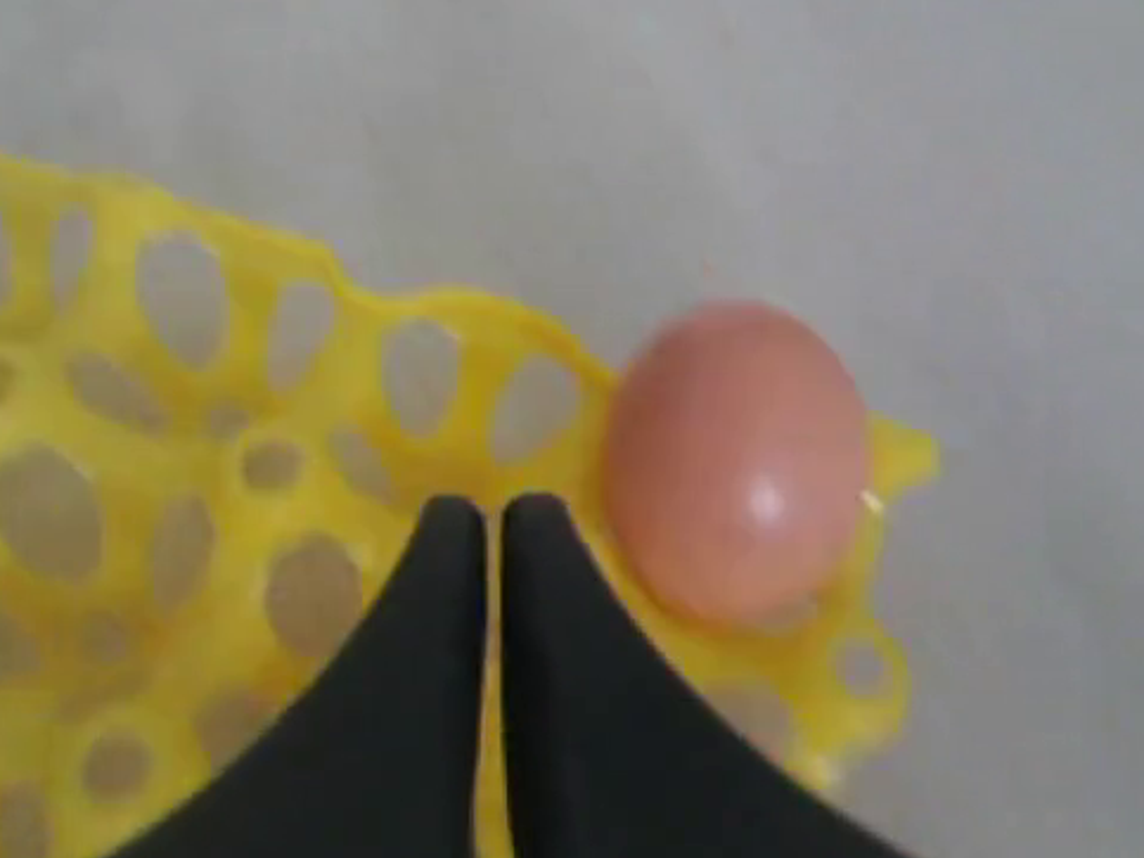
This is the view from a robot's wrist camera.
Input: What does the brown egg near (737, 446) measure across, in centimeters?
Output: About 4.3cm.
